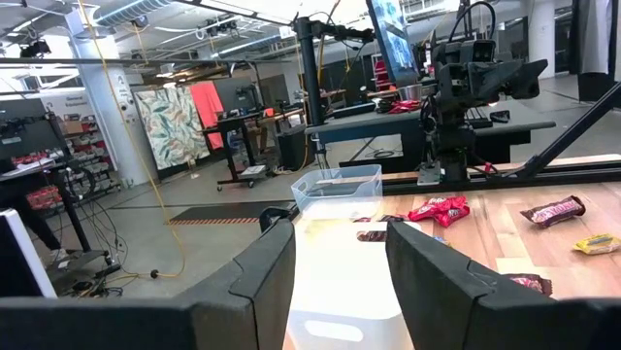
Find the distance between pixel (x=341, y=137) and the camera. I need it in feet.
3.8 ft from the camera.
Find the distance between pixel (x=41, y=123) and the camera. I need it in feet.
7.8 ft from the camera.
Find the distance between pixel (x=147, y=227) and the camera. I need it in feet.
11.9 ft from the camera.
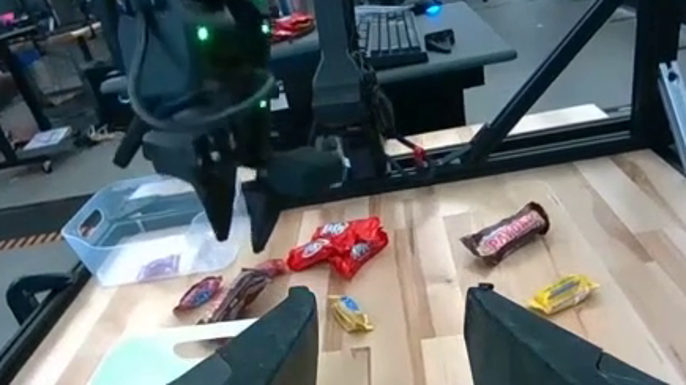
Find the distance between pixel (x=483, y=354) and the camera. I need it in feet.
0.3 ft from the camera.
Find the distance between pixel (x=21, y=163) and the camera. I need it in feet.
12.4 ft from the camera.
Find the distance between pixel (x=417, y=27) and the camera. I need it in feet.
3.9 ft from the camera.
